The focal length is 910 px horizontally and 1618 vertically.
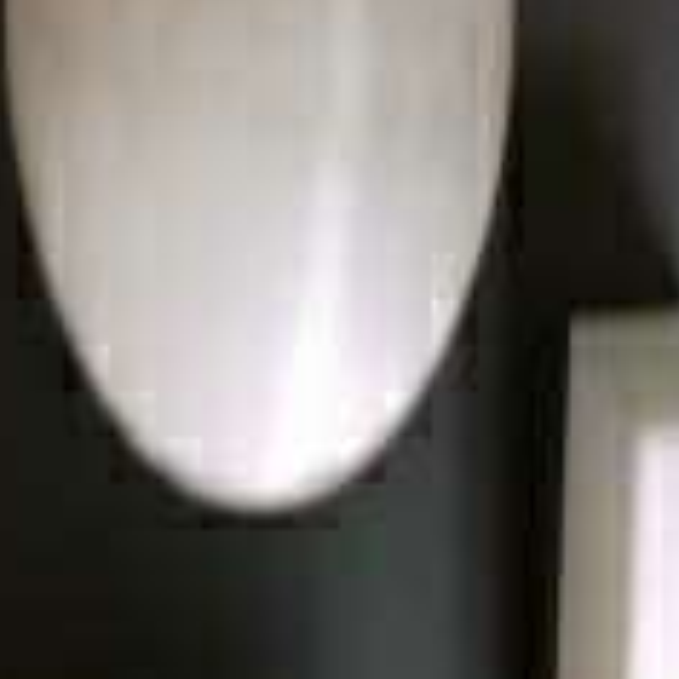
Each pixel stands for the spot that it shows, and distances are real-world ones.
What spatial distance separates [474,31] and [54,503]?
91 mm

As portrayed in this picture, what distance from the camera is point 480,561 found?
0.159m

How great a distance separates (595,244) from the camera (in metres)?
0.151

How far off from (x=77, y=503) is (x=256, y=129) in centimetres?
8.1

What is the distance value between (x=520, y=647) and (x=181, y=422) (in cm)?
8.5

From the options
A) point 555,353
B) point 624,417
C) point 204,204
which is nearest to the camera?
point 204,204

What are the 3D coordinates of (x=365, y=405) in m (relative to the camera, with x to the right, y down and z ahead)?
(0.003, 0.004, 0.098)

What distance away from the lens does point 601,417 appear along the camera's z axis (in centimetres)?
13.8

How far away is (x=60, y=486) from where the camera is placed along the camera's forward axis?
0.151 m

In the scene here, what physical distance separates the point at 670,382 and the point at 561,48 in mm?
34

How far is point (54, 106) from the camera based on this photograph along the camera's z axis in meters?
0.089

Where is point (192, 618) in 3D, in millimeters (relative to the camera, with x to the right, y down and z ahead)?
(-26, 27, 157)

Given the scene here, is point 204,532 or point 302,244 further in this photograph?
point 204,532

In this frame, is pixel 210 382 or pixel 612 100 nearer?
pixel 210 382

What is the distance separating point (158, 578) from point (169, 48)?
0.083m

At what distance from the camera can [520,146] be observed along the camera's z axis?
14.7cm

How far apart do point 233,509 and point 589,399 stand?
0.059 metres

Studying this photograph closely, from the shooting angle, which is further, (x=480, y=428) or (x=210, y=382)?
(x=480, y=428)

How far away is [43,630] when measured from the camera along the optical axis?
155mm

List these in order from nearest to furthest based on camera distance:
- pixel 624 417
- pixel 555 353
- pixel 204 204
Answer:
pixel 204 204, pixel 624 417, pixel 555 353

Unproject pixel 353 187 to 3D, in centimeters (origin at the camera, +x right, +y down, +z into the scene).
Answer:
(0.1, -0.8, 8.7)

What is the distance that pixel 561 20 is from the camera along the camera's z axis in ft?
0.473

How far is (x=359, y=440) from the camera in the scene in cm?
10.2
